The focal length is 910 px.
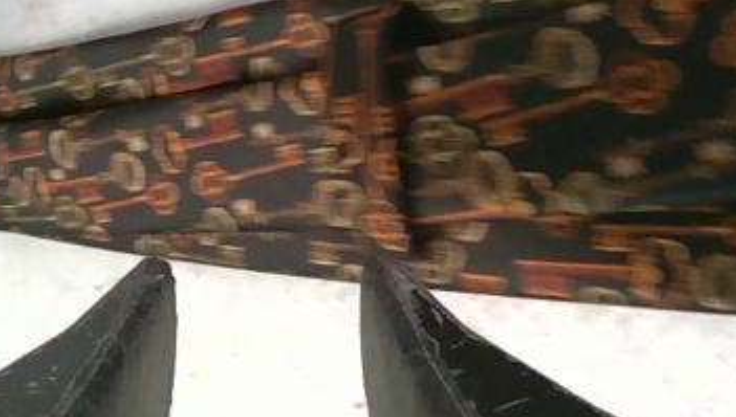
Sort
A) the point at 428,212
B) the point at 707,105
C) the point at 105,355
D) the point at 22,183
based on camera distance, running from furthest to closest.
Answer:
the point at 22,183, the point at 428,212, the point at 707,105, the point at 105,355

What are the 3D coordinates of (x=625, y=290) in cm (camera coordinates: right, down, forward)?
(4.3, 1.4, 15.8)

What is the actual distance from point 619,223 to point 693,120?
21 millimetres

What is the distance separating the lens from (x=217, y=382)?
0.239 m

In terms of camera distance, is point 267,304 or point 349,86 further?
point 267,304

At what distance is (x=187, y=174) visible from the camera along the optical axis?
0.696 ft

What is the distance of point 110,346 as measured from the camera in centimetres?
10.1

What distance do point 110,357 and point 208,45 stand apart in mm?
119

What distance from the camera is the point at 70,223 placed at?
0.242 meters

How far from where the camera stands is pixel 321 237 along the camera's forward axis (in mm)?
193

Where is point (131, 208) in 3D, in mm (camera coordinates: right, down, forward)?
(-61, 0, 227)

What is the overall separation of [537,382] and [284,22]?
0.117 m

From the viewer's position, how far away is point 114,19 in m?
0.227

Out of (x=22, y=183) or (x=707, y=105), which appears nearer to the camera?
(x=707, y=105)

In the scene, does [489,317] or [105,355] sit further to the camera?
[489,317]

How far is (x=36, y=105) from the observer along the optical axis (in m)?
0.240

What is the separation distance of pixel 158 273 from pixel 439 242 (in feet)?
0.197

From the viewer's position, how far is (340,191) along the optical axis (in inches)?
7.29

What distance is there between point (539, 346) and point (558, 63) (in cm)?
5.9

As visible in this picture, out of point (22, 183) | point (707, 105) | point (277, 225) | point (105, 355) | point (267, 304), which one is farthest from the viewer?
point (22, 183)

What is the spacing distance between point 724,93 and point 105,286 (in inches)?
7.00

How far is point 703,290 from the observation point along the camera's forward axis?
151 mm

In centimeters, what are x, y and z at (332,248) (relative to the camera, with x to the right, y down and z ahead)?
(-0.8, 0.8, 19.3)
